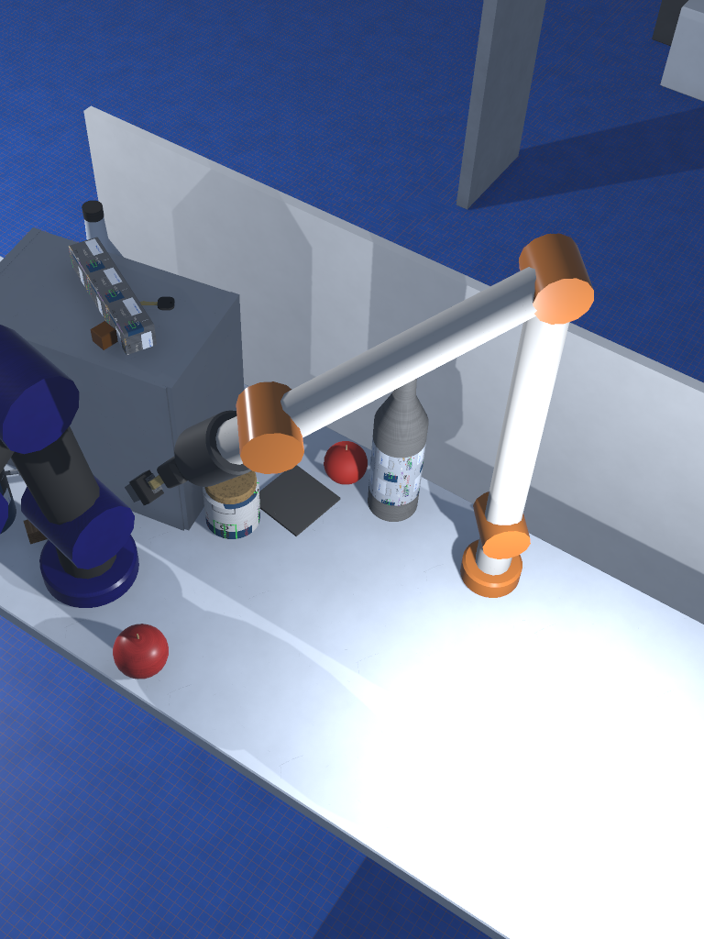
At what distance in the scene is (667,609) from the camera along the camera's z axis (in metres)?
1.646

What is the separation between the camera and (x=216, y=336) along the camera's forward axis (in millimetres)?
1548

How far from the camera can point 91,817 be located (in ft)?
7.191

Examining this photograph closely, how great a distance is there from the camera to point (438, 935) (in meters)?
2.080

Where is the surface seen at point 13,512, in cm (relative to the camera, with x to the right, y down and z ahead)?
(-49.6, 6.2, 169.0)

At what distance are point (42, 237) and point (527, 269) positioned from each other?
0.756m

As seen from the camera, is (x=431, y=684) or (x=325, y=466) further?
(x=325, y=466)

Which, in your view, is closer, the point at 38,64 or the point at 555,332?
the point at 555,332

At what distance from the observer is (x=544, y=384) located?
4.350 feet

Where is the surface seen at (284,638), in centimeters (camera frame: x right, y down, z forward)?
(-9.3, 23.3, 159.2)

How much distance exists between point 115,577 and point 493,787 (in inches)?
22.97

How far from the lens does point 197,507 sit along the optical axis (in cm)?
170.2

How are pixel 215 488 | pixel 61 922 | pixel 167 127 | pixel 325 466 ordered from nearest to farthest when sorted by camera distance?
1. pixel 215 488
2. pixel 325 466
3. pixel 61 922
4. pixel 167 127

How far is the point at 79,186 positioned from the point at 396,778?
2.421 metres

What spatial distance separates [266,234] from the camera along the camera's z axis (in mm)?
2081

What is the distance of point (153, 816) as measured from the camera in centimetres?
219.8

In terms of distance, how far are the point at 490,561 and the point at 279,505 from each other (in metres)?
0.335
